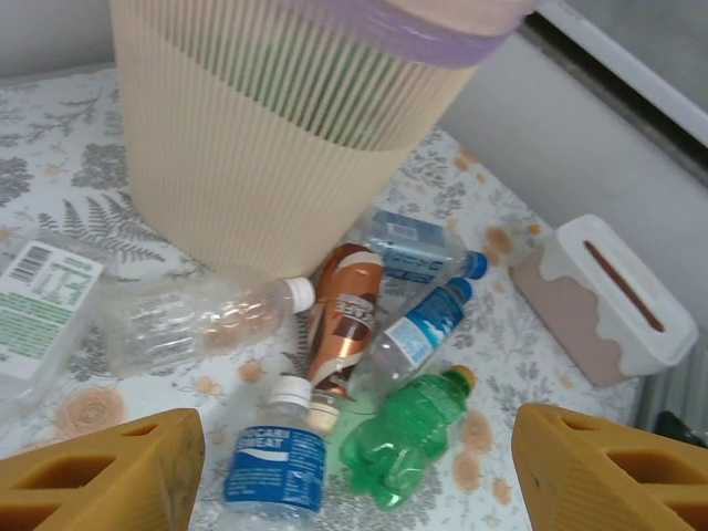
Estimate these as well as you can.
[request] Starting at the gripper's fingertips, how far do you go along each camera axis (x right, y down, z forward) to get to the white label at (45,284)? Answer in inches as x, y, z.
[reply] (-8.3, -0.9, 8.0)
